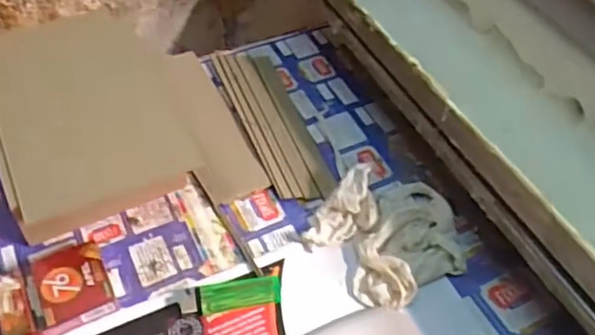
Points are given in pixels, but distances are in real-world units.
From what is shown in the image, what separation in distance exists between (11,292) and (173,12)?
0.422 metres

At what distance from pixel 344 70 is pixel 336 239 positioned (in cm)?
23.1

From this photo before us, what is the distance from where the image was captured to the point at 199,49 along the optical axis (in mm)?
796

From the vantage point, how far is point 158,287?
482mm

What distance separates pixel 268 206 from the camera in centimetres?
53.6

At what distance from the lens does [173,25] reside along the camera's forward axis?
29.75 inches

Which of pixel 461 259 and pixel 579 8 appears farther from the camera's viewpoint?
pixel 461 259

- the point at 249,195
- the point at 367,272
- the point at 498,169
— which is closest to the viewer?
the point at 498,169

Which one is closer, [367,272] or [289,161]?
[367,272]

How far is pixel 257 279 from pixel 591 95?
0.309m

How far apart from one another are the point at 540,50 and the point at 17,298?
0.473m

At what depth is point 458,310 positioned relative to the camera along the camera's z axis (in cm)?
48.1

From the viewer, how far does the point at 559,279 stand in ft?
1.388

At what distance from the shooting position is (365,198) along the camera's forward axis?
0.516 meters

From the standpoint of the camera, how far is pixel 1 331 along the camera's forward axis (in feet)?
1.406

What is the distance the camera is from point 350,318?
1.523ft

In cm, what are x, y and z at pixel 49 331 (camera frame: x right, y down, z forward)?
(-18.7, 12.4, 43.5)

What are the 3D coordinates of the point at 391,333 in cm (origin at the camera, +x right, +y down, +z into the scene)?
(7.5, 13.3, 45.9)

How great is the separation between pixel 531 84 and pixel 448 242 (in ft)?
0.520

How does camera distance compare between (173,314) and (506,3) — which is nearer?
(173,314)

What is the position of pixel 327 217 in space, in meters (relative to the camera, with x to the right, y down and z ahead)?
(0.027, 0.045, 0.523)

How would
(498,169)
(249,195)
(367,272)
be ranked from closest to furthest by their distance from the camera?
(498,169), (367,272), (249,195)

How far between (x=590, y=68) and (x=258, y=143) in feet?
0.987
